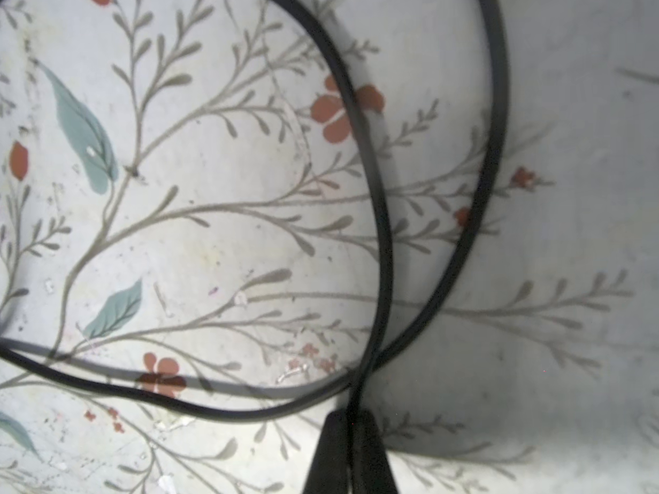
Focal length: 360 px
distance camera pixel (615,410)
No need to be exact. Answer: 8cm.
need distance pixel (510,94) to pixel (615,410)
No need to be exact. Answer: 7cm.
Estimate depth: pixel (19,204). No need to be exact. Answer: 11cm.
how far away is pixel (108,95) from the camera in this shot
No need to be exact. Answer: 9cm.
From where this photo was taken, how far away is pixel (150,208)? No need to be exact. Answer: 10cm.
